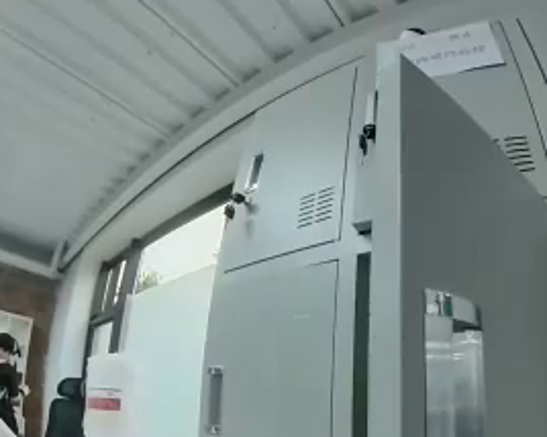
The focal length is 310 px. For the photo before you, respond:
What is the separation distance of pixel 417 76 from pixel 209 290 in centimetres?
203.5

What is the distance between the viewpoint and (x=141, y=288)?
291.9cm

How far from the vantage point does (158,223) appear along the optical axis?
9.959 feet

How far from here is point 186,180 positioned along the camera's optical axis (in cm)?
246.7

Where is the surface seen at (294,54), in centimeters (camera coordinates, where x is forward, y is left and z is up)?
(178.0, -6.6, 90.3)

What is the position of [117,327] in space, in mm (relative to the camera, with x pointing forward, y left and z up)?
(2916, 1520, -903)

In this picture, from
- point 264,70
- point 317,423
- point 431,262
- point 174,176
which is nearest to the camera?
point 431,262

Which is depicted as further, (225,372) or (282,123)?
(282,123)

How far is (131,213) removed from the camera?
9.571 feet

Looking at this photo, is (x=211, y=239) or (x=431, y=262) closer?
(x=431, y=262)

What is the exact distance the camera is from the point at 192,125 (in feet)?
7.46

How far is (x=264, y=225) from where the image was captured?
58.8 centimetres

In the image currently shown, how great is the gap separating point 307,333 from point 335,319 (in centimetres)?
4.8

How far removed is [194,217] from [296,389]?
7.862 feet

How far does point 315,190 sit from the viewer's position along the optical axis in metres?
0.54

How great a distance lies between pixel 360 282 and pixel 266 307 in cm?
16.4

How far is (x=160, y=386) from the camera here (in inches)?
82.44

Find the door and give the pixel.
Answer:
[490,286]
